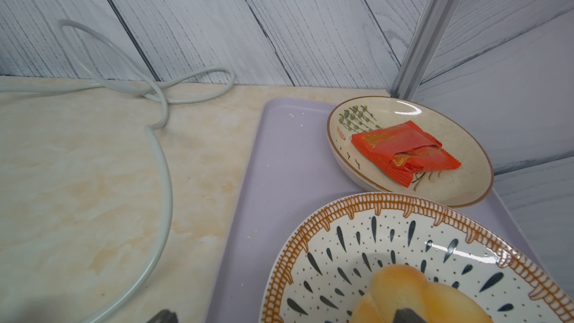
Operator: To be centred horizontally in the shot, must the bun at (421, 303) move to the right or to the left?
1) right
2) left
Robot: 2
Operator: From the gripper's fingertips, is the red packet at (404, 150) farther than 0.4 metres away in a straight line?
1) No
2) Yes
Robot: 1
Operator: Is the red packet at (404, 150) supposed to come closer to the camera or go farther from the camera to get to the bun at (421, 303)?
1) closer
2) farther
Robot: 1
